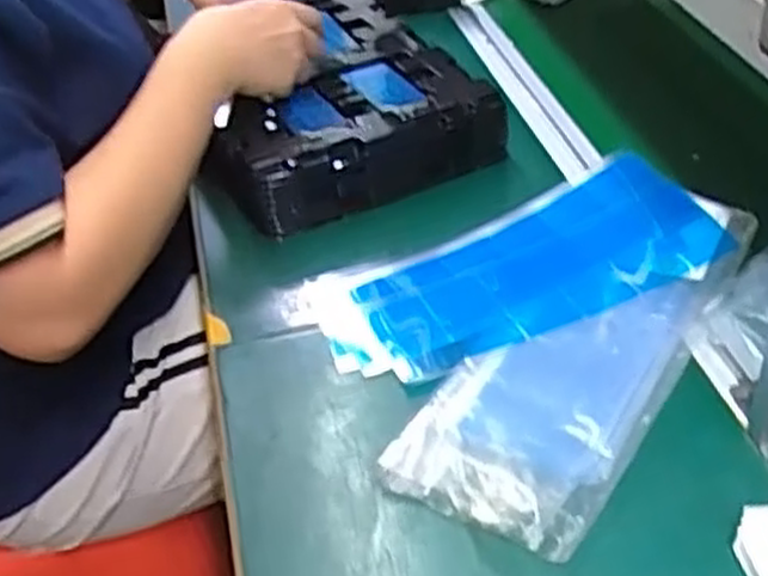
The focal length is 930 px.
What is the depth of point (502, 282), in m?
0.652
